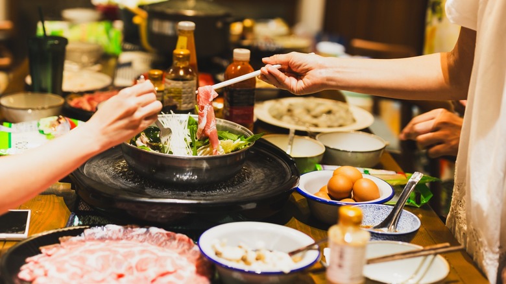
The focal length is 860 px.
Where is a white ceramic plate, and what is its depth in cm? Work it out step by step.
Pixel: (355, 110)
Edge pixels: (255, 110), (373, 120)
Apparent size = sqrt((373 - 255)^2 + (120 - 110)^2) = 118 px
Actual size: about 27.7 cm
Distance from the camera = focal length * actual size / apparent size = 860 * 27.7 / 118 = 201.9 cm
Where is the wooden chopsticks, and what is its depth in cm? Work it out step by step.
Pixel: (417, 253)
Edge pixels: (366, 262), (462, 246)
Apparent size = sqrt((462 - 366)^2 + (262 - 246)^2) = 97 px
Actual size: about 13.8 cm
Distance from the camera = focal length * actual size / apparent size = 860 * 13.8 / 97 = 122.4 cm
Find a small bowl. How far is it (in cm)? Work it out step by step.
Pixel: (332, 206)
Edge pixels: (301, 194), (393, 193)
Apparent size = sqrt((393 - 301)^2 + (194 - 193)^2) = 92 px
Actual size: about 15.9 cm
Distance from the camera = focal length * actual size / apparent size = 860 * 15.9 / 92 = 148.6 cm
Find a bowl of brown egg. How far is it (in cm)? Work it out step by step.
Pixel: (340, 191)
Edge pixels: (300, 194), (392, 187)
Apparent size = sqrt((392 - 300)^2 + (194 - 187)^2) = 92 px
Actual size: about 16.0 cm
Distance from the camera = focal length * actual size / apparent size = 860 * 16.0 / 92 = 149.6 cm
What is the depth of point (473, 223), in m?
1.386
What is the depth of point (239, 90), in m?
1.749
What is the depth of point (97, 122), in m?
1.272
